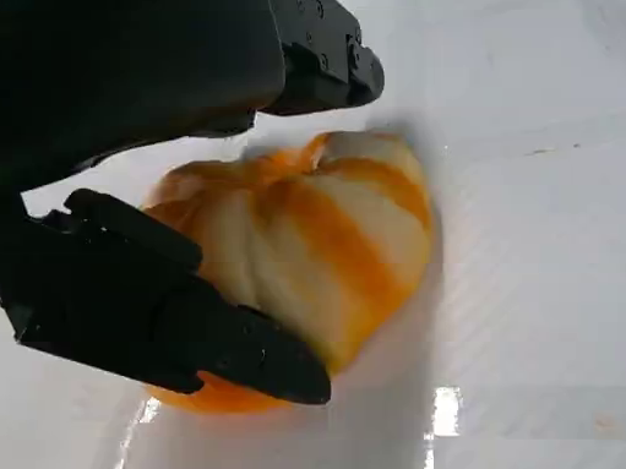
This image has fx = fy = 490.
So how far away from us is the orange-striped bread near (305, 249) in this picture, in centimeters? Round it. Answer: 14
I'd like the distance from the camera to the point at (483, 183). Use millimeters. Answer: 172
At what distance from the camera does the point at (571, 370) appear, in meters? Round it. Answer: 0.12
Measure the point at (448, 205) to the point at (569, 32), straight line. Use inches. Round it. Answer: 4
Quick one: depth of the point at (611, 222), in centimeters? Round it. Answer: 15
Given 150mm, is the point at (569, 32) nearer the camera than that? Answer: no
